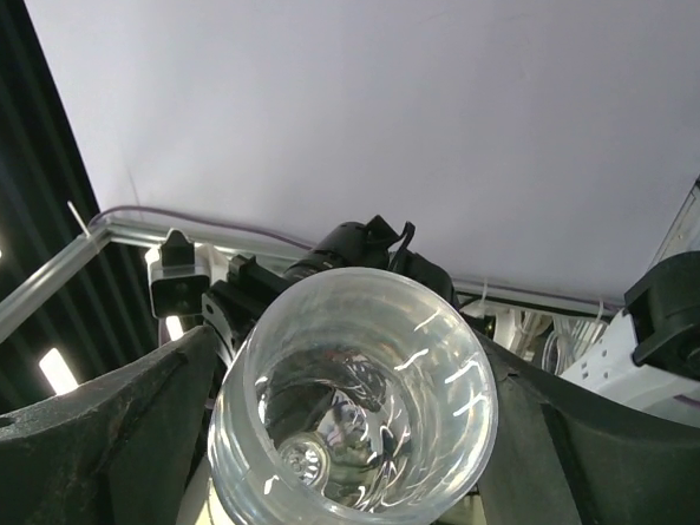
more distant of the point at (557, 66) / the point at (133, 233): The point at (133, 233)
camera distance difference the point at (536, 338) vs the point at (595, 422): 113.1 cm
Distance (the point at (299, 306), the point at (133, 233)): 76.8 cm
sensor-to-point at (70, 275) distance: 75.2 cm
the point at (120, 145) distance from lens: 73.1 cm
